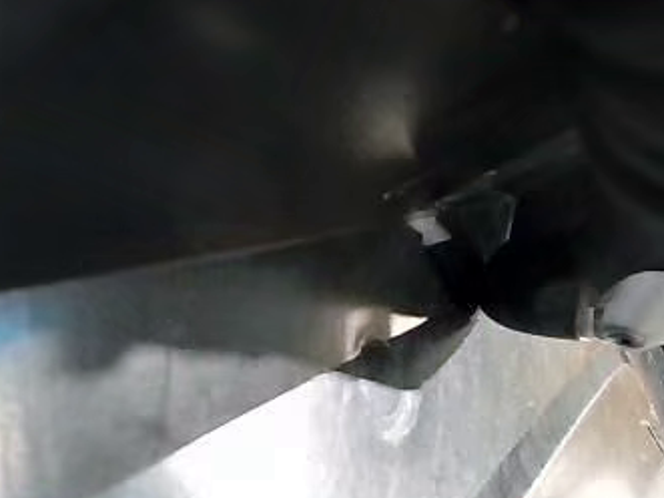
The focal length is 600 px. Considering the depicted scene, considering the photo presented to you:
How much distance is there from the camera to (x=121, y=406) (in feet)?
0.264

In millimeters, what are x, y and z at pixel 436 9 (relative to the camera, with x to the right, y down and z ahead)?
(11, -26, 72)

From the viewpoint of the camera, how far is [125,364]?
0.265ft

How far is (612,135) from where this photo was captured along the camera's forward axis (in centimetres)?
6.6

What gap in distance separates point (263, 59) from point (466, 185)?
0.041 metres

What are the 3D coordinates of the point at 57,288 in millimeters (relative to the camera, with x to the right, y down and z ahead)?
(-31, 4, 67)

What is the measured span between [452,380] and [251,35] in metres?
0.069

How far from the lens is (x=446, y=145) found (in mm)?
93

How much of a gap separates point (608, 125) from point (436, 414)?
0.065 meters

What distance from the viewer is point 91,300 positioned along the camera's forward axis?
0.239ft

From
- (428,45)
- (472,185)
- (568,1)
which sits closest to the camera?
(568,1)

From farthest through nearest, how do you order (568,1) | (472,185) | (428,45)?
(472,185) → (428,45) → (568,1)

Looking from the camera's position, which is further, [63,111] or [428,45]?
[428,45]

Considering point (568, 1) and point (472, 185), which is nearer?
point (568, 1)

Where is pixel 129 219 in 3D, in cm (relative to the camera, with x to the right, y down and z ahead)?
(-2.5, -0.3, 7.5)

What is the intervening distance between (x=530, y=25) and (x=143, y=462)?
74mm

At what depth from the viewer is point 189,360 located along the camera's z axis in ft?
0.304

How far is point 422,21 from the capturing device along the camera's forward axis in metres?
0.076

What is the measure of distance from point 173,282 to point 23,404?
1.32 inches

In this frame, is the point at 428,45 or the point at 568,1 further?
the point at 428,45

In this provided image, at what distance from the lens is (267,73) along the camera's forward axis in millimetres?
80

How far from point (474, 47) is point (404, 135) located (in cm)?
1.8

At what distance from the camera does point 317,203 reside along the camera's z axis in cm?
10.0
